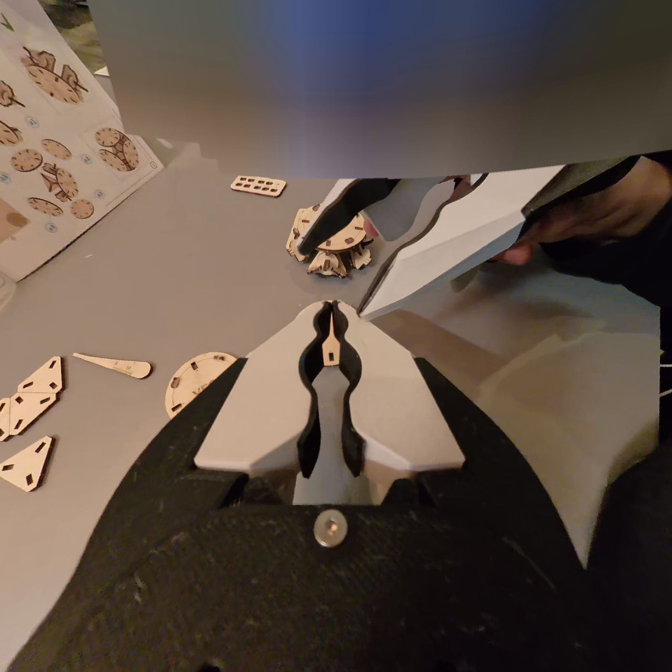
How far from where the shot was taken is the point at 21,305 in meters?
0.23

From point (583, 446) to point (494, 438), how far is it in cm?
14.4

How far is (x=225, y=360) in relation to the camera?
19.4 centimetres

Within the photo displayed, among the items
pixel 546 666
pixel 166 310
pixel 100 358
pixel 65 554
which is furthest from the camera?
pixel 166 310

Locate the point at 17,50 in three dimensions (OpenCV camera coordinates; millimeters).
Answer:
(-246, -221, 218)

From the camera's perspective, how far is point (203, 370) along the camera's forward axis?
19.1 centimetres

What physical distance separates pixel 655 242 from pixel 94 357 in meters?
0.38

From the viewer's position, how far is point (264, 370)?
92mm

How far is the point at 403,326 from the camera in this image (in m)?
0.21

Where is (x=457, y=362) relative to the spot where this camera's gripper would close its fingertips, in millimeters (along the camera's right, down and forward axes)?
(82, 33, 39)

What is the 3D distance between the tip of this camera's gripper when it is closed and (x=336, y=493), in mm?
101

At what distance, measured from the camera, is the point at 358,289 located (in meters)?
0.22

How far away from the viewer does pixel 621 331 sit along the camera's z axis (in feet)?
0.65

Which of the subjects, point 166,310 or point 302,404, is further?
point 166,310

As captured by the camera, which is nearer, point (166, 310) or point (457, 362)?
point (457, 362)

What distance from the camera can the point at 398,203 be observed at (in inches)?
5.95

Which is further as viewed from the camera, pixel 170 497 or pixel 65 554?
pixel 65 554

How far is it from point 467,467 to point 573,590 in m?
0.02

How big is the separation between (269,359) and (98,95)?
346mm

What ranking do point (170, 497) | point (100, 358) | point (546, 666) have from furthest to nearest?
point (100, 358), point (170, 497), point (546, 666)

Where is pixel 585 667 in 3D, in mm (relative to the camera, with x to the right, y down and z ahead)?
(32, 43, 37)

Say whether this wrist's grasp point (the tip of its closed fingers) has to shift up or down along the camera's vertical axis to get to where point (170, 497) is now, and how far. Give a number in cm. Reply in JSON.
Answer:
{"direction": "down", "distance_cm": 4.8}

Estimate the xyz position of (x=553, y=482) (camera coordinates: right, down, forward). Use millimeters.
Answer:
(120, 80, 155)

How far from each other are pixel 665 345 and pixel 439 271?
9.08 inches

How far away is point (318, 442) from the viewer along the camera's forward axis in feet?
0.45

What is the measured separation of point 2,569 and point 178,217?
267 mm

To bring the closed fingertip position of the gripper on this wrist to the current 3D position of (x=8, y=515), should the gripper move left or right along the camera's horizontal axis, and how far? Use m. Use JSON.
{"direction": "left", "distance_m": 0.179}
